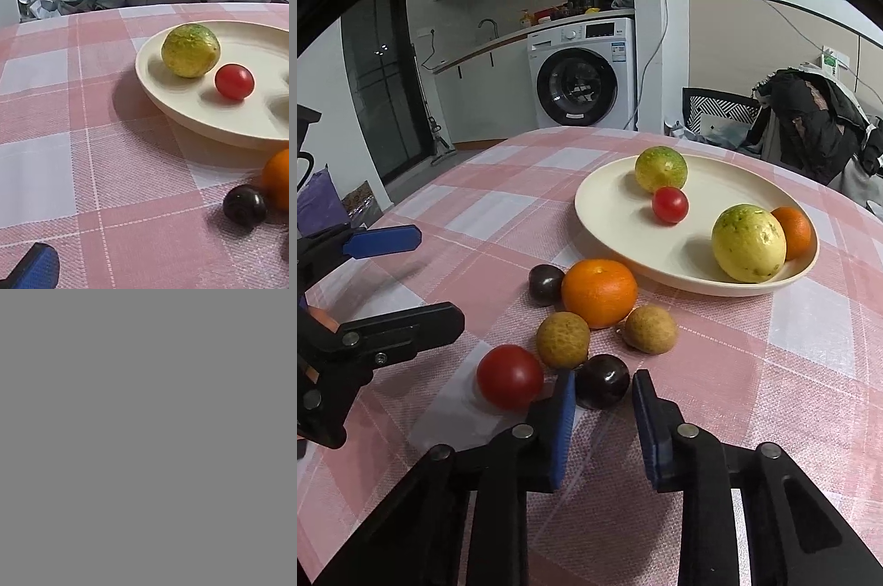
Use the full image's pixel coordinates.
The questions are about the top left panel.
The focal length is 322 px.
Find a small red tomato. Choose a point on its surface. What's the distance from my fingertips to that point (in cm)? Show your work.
Where the fingertips would meet: at (191, 238), depth ≈ 13.1 cm
Small red tomato: at (235, 81), depth ≈ 25.4 cm
Ahead = object depth − fingertip depth = 25.4 − 13.1 = 12.3 cm
Right of the fingertips ≈ 3.5 cm
Down from the fingertips ≈ -9.4 cm
Distance = √(ahead² + right² + down²) = √(12.3² + 3.5² + (-9.4)²) = 15.9 cm
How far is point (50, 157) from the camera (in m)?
0.218
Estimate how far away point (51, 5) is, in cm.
128.7
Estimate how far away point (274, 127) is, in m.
0.243
